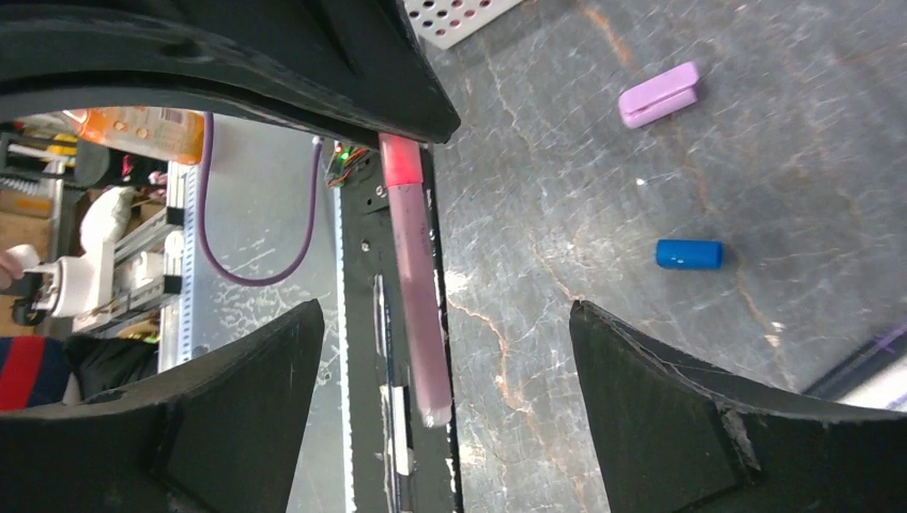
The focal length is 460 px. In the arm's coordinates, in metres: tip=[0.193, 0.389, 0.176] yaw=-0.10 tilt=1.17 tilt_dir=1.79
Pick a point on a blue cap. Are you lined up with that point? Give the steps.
Blue cap: at (678, 253)
Spot straight below the gripper: (446, 309)
Offset right in the image ≈ 0.042 m
Offset up in the image ≈ 0.035 m
Image right, in the arm's axes = (cos(yaw), sin(yaw)) = (cos(-0.10), sin(-0.10)) = (0.995, -0.100)
Image up, in the arm's axes = (-sin(yaw), cos(yaw)) = (0.100, 0.995)
Move = offset right × image right + offset up × image up = 0.042 × (0.995, -0.100) + 0.035 × (0.100, 0.995) = (0.045, 0.031) m
Goal = tip + move = (0.193, 0.389) + (0.045, 0.031) = (0.238, 0.420) m
Length of the move = √(0.045² + 0.031²) = 0.055 m
Lined up (within 0.02 m)? 0.055 ≥ 0.02, so no
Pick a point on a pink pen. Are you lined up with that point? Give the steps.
Pink pen: at (401, 160)
Spot straight below the gripper: (446, 309)
Offset right in the image ≈ -0.004 m
Offset up in the image ≈ 0.046 m
Image right, in the arm's axes = (cos(yaw), sin(yaw)) = (cos(-0.10), sin(-0.10)) = (0.995, -0.100)
Image up, in the arm's axes = (-sin(yaw), cos(yaw)) = (0.100, 0.995)
Move = offset right × image right + offset up × image up = -0.004 × (0.995, -0.100) + 0.046 × (0.100, 0.995) = (0.001, 0.046) m
Goal = tip + move = (0.193, 0.389) + (0.001, 0.046) = (0.194, 0.435) m
Length of the move = √(0.001² + 0.046²) = 0.046 m
Lined up (within 0.02 m)? 0.046 ≥ 0.02, so no
